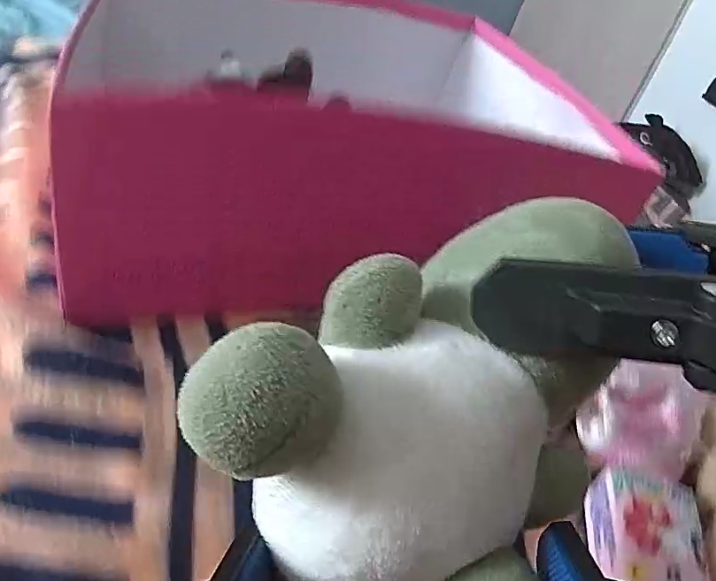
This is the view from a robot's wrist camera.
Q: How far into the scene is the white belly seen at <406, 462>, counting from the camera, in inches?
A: It's roughly 3.7 in from the lens.
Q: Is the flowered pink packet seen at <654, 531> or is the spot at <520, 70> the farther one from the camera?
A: The spot at <520, 70> is more distant.
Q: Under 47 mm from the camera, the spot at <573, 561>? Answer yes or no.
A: No.
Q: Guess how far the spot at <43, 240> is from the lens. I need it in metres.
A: Roughly 0.249 m from the viewpoint.
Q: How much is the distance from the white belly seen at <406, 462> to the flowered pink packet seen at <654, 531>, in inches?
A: That's roughly 5.7 in.
